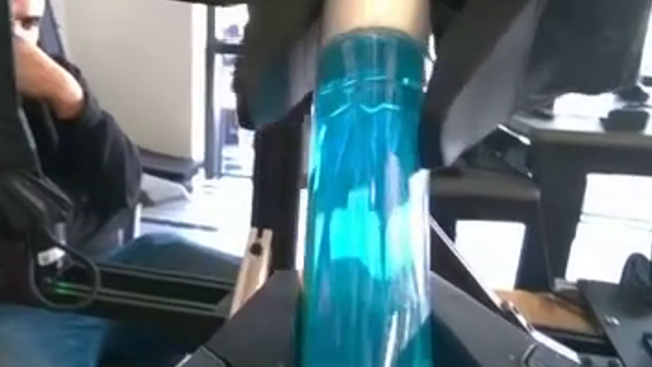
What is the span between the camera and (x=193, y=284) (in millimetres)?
566

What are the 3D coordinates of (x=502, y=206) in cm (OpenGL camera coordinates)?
(24.7, -3.3, -85.1)

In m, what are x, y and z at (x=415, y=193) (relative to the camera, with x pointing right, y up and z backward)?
(0.014, -0.002, -0.093)

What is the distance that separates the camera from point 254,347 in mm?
73

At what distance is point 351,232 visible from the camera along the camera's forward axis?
8.8 centimetres

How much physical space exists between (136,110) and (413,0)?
135.41 inches

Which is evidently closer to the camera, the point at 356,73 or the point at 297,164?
the point at 356,73

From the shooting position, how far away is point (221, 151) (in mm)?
3439

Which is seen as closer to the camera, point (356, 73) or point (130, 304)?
point (356, 73)

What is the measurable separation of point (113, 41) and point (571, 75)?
3413mm

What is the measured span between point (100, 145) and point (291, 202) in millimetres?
659

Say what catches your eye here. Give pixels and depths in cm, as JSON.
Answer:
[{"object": "blue tube", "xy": [365, 227], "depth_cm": 8.8}]

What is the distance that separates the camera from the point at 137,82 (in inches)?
130.22

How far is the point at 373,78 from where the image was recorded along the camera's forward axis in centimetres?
9.8

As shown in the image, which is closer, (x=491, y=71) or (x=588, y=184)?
(x=491, y=71)

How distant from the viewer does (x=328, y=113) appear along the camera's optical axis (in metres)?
0.10

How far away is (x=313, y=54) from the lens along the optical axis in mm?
110
